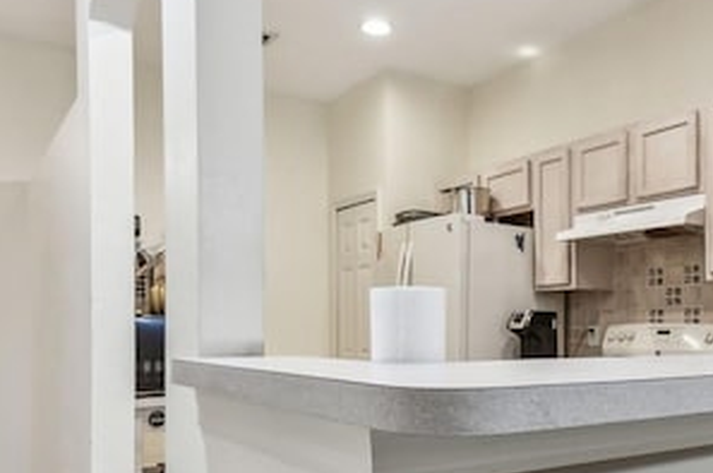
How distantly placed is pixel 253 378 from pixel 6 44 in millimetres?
4451

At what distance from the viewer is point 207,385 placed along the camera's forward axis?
109 cm

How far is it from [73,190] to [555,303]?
2.63m

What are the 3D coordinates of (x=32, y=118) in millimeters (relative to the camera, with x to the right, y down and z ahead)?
(-1903, -686, 4746)

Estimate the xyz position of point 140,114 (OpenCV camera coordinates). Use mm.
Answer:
(-1347, -768, 4983)

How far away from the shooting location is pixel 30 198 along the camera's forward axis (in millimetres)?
4314

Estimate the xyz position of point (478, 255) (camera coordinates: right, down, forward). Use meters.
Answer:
(0.68, 0.11, 3.91)

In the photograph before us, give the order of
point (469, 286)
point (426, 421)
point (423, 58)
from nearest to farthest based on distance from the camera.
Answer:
1. point (426, 421)
2. point (469, 286)
3. point (423, 58)

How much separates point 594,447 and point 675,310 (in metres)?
2.83

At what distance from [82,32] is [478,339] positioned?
2.38m

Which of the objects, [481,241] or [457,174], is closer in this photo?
[481,241]

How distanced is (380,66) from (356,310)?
1.63 metres

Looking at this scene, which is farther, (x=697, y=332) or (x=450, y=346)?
(x=450, y=346)

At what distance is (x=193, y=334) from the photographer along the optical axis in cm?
129

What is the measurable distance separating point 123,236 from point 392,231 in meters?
2.43

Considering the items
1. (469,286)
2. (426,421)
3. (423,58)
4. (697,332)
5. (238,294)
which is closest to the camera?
(426,421)

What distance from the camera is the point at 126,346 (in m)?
2.40

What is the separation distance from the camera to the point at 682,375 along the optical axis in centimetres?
76

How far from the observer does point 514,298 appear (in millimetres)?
4009

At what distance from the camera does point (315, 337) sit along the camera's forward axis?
539cm

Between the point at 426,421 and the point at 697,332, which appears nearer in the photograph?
the point at 426,421

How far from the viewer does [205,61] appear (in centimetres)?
131

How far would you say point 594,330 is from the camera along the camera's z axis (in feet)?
13.0
